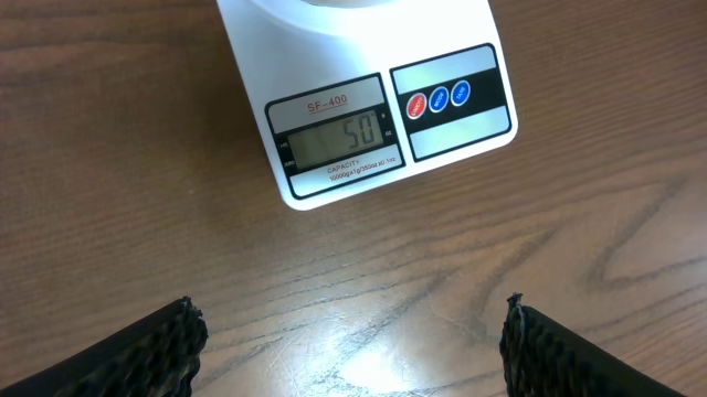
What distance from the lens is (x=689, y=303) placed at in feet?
0.851

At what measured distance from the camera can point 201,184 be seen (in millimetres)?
205

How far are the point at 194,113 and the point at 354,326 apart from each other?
0.157 metres

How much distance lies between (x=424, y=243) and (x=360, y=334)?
0.069 metres

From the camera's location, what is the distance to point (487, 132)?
21.9 cm

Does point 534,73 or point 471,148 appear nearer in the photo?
point 471,148

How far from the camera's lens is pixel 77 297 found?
0.192m

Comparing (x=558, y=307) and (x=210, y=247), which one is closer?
(x=210, y=247)

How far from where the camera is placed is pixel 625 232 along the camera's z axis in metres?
0.252

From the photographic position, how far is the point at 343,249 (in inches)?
8.57

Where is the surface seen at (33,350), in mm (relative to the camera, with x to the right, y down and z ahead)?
(-171, 80, 188)

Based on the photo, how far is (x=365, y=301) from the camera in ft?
0.719

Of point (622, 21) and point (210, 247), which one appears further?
point (622, 21)

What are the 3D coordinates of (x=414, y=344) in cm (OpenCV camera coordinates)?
(3.6, 9.1, 22.4)

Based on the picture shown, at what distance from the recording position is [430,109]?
0.690ft

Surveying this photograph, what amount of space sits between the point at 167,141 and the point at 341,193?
0.339 feet

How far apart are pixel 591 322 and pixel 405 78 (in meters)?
0.209
